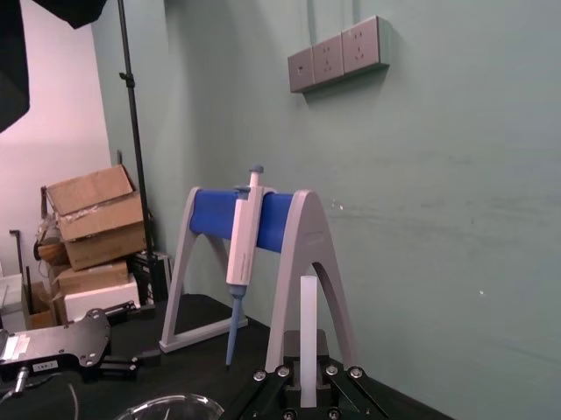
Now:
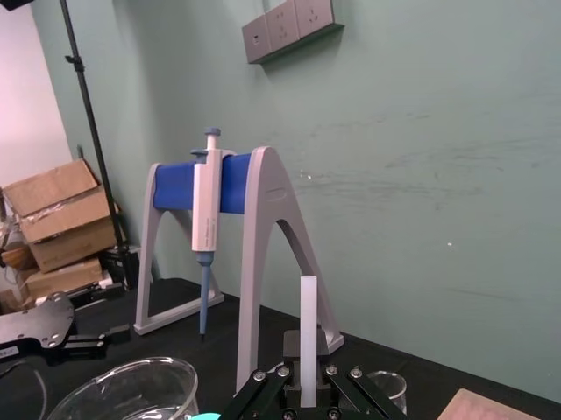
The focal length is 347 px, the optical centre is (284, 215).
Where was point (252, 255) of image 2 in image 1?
[285, 295]
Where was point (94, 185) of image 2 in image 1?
[129, 190]
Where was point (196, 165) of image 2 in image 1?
[238, 201]
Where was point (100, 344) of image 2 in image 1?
[132, 367]
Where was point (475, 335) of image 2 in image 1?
[502, 390]
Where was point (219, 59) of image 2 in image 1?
[262, 84]
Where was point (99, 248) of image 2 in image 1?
[128, 252]
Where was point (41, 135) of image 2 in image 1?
[86, 138]
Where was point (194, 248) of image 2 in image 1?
[228, 281]
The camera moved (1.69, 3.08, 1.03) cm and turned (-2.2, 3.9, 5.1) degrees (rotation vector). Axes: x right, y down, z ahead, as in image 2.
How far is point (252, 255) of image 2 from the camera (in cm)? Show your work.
In image 1: (285, 295)
Lens distortion: small
With the camera's turn undone = (285, 295) rotated by (2.2, -3.9, -5.1) degrees = (268, 282)
Shift in y = 282 - 255 = 27 px
Pixels from centre = 282 - 215 = 67 px
Depth = (focal length · move down - pixels from centre · move ahead) / shift = (347 · 3.08 - 67 · 1.03) / 27 = (1068.76 - 69.01) / 27 = 999.75 / 27 = 37.0 cm
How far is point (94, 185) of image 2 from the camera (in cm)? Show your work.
In image 1: (129, 190)
Lens distortion: small
With the camera's turn undone = (129, 190) rotated by (2.2, -3.9, -5.1) degrees = (97, 191)
Shift in y = 191 - 185 = 6 px, too small to triangulate
Depth ≈ 165.4 cm
